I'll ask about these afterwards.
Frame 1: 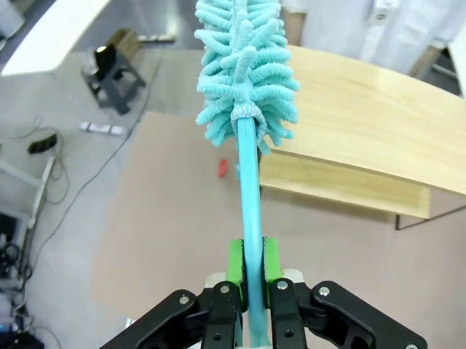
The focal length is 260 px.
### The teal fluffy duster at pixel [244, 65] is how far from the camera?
Around 12.7 centimeters

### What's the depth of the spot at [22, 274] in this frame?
Around 149.5 centimeters

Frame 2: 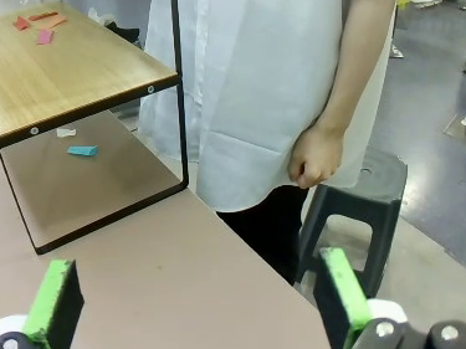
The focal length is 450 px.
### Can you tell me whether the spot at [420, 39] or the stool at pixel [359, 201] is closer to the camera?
The stool at pixel [359, 201]

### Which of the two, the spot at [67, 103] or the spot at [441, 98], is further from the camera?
The spot at [441, 98]

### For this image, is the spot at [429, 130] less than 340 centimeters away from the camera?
Yes

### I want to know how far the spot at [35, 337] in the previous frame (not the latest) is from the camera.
Around 133.5 centimeters

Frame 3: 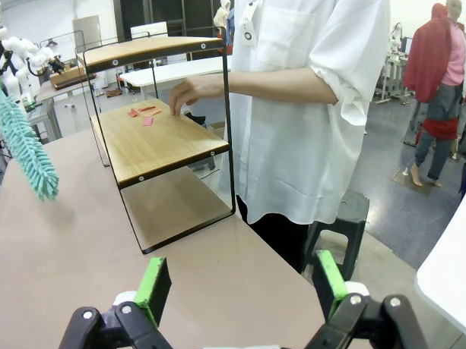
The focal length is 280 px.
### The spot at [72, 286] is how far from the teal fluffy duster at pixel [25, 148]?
Around 32.1 centimeters

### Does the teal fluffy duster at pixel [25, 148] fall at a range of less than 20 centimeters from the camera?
No

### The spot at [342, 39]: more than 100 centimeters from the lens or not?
No

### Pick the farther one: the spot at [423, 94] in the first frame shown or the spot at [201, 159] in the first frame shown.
The spot at [201, 159] in the first frame shown

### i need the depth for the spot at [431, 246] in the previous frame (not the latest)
Around 152.7 centimeters

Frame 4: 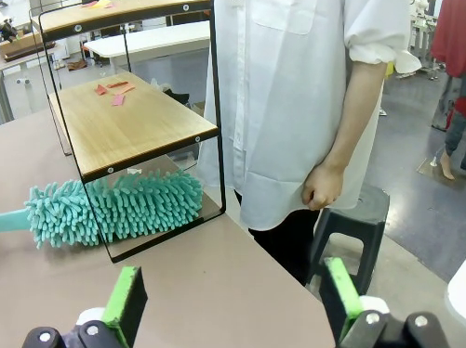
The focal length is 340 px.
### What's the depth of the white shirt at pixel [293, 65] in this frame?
Around 58.5 centimeters

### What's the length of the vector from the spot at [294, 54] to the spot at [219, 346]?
Around 48.9 centimeters

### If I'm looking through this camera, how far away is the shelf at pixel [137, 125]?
Around 49.9 centimeters

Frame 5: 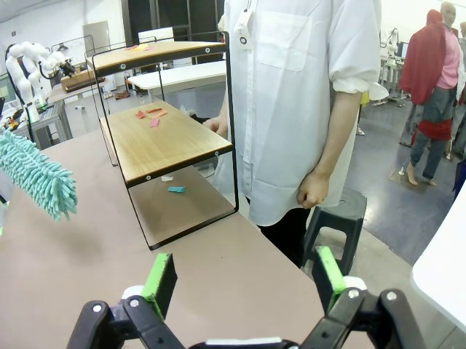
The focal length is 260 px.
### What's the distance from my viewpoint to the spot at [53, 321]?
Around 33.6 centimeters

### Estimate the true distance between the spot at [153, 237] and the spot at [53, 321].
Around 27.1 centimeters

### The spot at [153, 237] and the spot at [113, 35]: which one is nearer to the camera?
The spot at [153, 237]

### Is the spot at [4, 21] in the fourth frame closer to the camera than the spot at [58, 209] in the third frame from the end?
No

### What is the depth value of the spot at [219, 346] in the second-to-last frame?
Around 36.5 centimeters

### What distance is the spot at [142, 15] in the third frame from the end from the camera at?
Around 635.9 centimeters

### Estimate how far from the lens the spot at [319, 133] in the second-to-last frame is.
Around 63.6 centimeters

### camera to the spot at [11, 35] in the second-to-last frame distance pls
Around 190.9 centimeters

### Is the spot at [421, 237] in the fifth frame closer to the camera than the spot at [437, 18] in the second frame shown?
Yes

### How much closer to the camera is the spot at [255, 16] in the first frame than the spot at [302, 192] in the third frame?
48.9 centimeters

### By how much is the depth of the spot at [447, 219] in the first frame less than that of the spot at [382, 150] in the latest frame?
180.5 centimeters

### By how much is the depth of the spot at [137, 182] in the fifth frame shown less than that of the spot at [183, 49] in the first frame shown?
166.4 centimeters

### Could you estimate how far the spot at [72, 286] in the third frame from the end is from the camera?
Around 40.8 centimeters

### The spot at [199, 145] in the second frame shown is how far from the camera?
Around 75.9 centimeters

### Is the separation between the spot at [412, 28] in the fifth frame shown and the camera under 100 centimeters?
No

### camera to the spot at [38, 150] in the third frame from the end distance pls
Around 49.6 centimeters

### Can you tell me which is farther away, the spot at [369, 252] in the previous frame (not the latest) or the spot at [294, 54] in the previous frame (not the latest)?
The spot at [369, 252] in the previous frame (not the latest)

